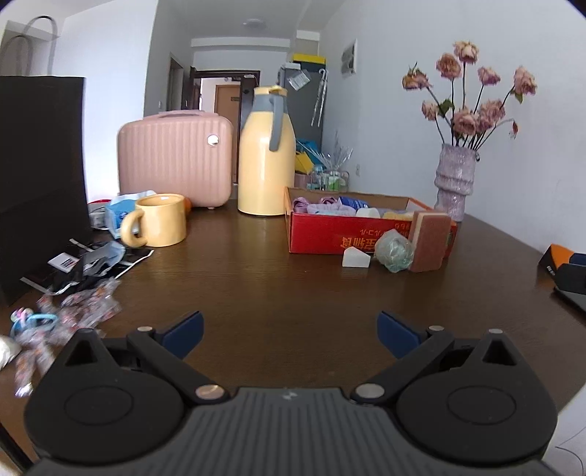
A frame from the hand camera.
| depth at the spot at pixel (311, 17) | 2517 mm |
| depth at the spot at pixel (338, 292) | 349 mm |
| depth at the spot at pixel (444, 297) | 342 mm |
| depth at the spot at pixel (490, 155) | 761 mm |
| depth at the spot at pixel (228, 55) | 3776 mm |
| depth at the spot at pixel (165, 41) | 2308 mm |
